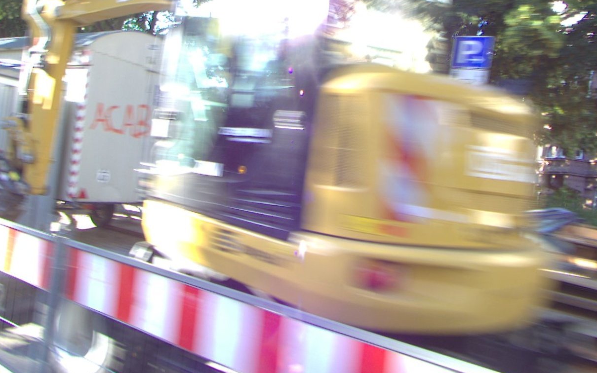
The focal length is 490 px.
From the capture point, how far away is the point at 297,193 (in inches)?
81.4

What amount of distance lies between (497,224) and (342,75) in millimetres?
960

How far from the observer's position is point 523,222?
242cm

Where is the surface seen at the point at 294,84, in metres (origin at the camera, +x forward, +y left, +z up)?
(2.16, 0.02, 0.44)

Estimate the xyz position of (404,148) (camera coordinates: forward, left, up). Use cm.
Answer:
(197, -43, 15)

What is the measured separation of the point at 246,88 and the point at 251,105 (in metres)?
0.18

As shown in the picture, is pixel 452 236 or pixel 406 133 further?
pixel 452 236

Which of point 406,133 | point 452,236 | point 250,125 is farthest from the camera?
point 250,125

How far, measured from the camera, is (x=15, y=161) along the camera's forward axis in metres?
4.85

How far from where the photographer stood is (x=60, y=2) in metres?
4.56

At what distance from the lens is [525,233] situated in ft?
7.87

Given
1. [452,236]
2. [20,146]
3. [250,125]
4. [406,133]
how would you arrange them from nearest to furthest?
1. [406,133]
2. [452,236]
3. [250,125]
4. [20,146]

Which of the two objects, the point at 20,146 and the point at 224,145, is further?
the point at 20,146

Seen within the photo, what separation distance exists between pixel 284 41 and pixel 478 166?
1.71m

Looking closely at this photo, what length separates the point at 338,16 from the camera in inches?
83.9

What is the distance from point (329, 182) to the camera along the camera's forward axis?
2106mm

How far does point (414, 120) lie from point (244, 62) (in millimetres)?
941

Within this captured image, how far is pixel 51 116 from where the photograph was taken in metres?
4.72

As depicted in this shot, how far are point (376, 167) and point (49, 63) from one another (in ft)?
12.8

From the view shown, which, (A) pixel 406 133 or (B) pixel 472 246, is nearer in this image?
(A) pixel 406 133

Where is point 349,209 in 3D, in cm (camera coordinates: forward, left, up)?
(202, -21, -9)

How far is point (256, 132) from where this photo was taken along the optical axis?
232 centimetres

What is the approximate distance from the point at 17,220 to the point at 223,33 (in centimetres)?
414
